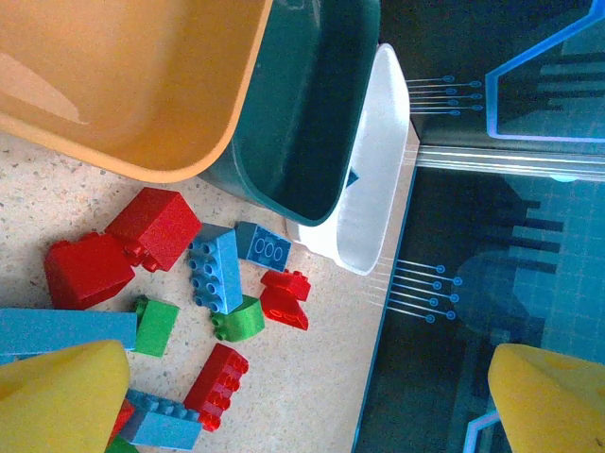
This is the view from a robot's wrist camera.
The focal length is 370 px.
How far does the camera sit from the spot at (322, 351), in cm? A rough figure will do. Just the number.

53

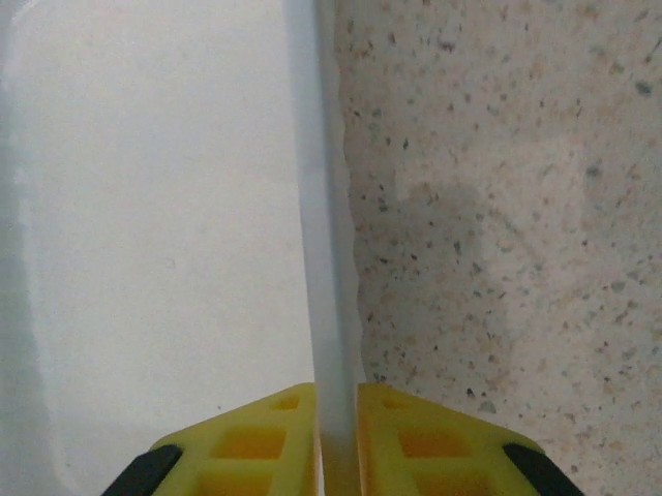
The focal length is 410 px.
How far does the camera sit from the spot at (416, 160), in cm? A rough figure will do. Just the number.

13

